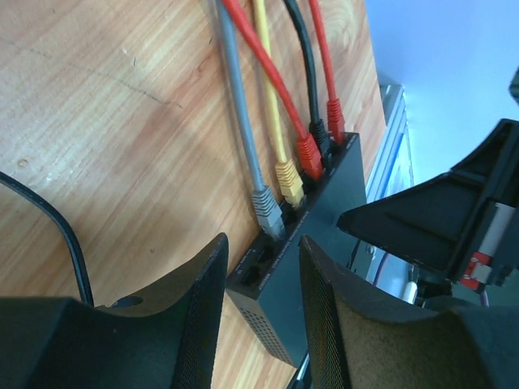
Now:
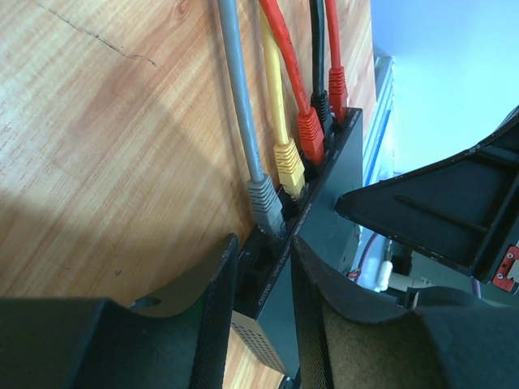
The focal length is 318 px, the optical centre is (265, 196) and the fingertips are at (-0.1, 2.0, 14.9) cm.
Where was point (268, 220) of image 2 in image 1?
[268, 223]
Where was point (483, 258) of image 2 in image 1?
[455, 263]
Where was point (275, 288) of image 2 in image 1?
[273, 278]
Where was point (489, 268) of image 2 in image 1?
[457, 270]
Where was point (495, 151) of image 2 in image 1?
[466, 174]
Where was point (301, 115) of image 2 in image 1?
[299, 139]
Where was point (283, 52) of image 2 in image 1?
[279, 92]
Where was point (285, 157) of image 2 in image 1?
[284, 173]
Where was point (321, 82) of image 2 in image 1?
[316, 112]
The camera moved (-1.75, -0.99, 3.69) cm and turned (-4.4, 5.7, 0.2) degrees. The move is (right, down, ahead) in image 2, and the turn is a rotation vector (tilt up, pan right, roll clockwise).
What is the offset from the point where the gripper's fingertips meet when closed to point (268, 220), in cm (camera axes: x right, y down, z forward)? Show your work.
Same point in image 1: (268, 223)
Lens distortion: small
With the camera's turn undone = (268, 223) rotated by (4.4, -5.7, -0.2) degrees = (236, 199)
Parallax in x = 236 - 268 = -32 px
Pixels from centre = 236 - 265 = -29 px
Depth = (focal length * move right - pixels from centre * move ahead) / parallax = (318 * (-1.75) - (-29) * 3.69) / (-32) = (-556.5 - (-107.01)) / (-32) = -449.49 / (-32) = 14.0 cm
Right of the camera = (x - centre x) * depth / focal length = (268 - 265) * 14.0 / 318 = 0.1 cm
Down from the camera = (y - centre y) * depth / focal length = (220 - 196) * 14.0 / 318 = 1.1 cm
From the fingertips = (right, down, depth) - fingertips = (0.1, 1.1, 14.0) - (-0.1, 2.0, 14.9) = (0.2, -0.9, -0.9) cm
Between the fingers? maybe
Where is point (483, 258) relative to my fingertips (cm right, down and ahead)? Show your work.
Same point in image 1: (455, 263)
Lens distortion: small
With the camera's turn undone = (455, 263) rotated by (4.4, -5.7, -0.2) degrees = (412, 235)
Parallax in x = 412 - 483 = -71 px
Pixels from centre = 412 - 265 = 147 px
Depth = (focal length * move right - pixels from centre * move ahead) / parallax = (318 * (-1.75) - 147 * 3.69) / (-71) = (-556.5 - 542.43) / (-71) = -1098.93 / (-71) = 15.5 cm
Right of the camera ≈ 10.8 cm
Down from the camera ≈ 3.1 cm
From the fingertips = (right, down, depth) - fingertips = (10.8, 3.1, 15.5) - (-0.1, 2.0, 14.9) = (10.9, 1.1, 0.6) cm
Between the fingers? no
